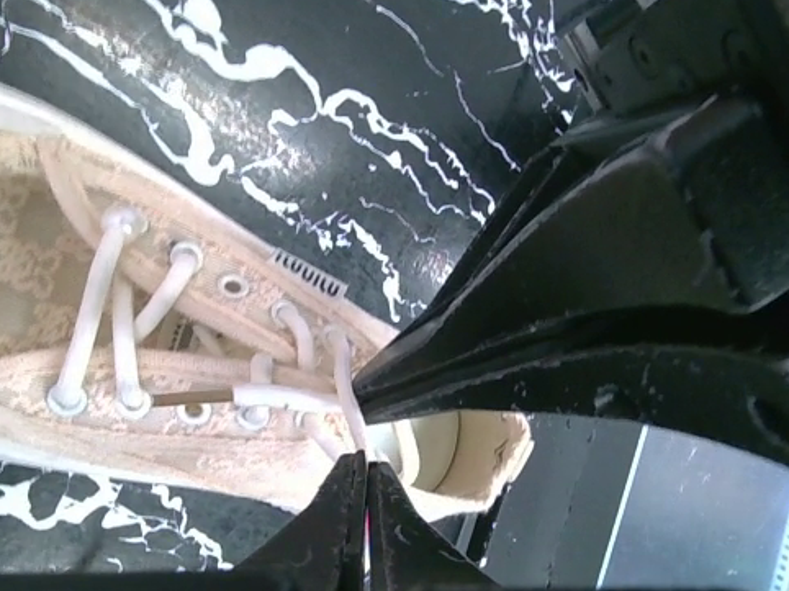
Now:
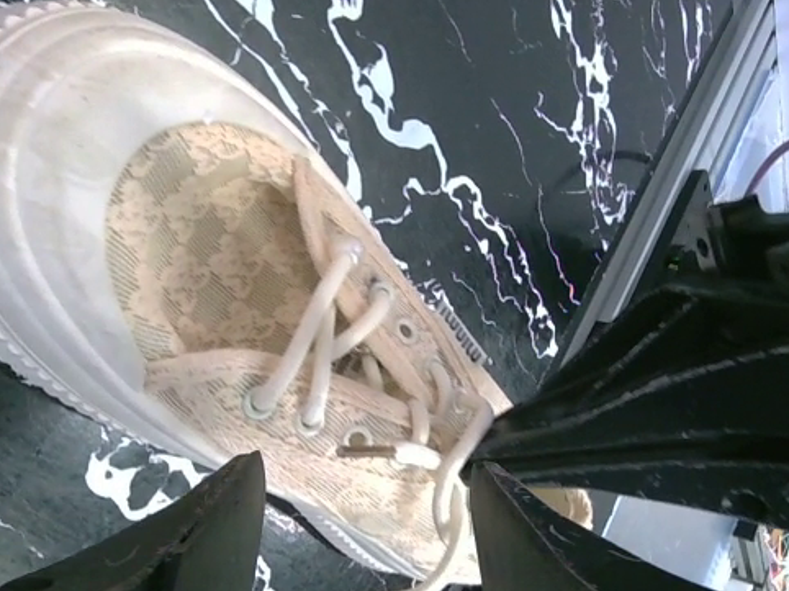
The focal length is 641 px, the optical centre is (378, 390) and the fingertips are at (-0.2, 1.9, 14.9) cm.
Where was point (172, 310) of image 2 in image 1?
out of view
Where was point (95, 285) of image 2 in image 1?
out of view
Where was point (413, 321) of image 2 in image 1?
[241, 275]
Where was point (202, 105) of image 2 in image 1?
out of view
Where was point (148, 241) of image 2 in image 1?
out of view
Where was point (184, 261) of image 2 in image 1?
out of view
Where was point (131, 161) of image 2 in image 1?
out of view
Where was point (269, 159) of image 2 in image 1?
out of view
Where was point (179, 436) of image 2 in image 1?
[3, 451]
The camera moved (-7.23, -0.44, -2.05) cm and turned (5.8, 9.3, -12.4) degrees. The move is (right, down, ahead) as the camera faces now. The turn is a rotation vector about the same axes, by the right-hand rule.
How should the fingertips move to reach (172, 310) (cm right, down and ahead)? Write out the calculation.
In image 1: out of view, so can't triangulate
Depth: about 16.0 cm
Right of the camera = (x - centre x) * depth / focal length = (172 - 378) * 16.0 / 641 = -5.1 cm
Down from the camera = (y - centre y) * depth / focal length = (310 - 390) * 16.0 / 641 = -2.0 cm
From the fingertips = (right, down, depth) - fingertips = (-5.1, -2.0, 16.0) - (-0.2, 1.9, 14.9) = (-4.9, -3.9, 1.1) cm
Between the fingers? no
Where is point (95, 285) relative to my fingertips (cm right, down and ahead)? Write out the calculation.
In image 1: out of view, so can't triangulate
Depth: about 13.2 cm
Right of the camera = (x - centre x) * depth / focal length = (95 - 378) * 13.2 / 641 = -5.8 cm
Down from the camera = (y - centre y) * depth / focal length = (285 - 390) * 13.2 / 641 = -2.2 cm
From the fingertips = (right, down, depth) - fingertips = (-5.8, -2.2, 13.2) - (-0.2, 1.9, 14.9) = (-5.6, -4.1, -1.7) cm
Between the fingers? no
